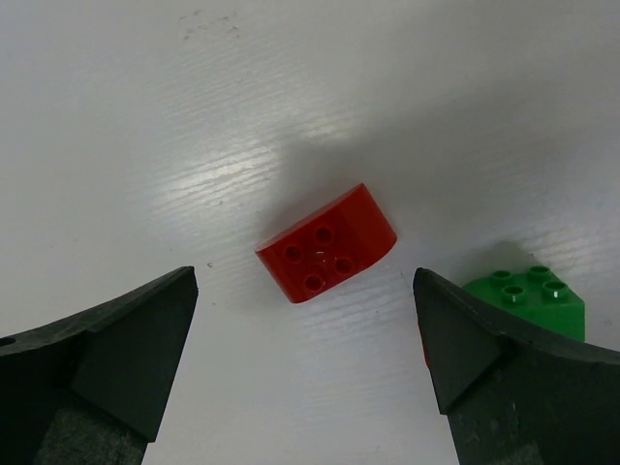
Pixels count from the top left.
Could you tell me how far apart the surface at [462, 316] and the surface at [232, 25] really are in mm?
Close to 150mm.
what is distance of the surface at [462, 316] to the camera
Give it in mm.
It's about 100mm away.
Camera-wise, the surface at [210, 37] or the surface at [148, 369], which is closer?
I'd say the surface at [148, 369].
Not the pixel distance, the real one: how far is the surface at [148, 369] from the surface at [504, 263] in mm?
Best guess: 154mm.
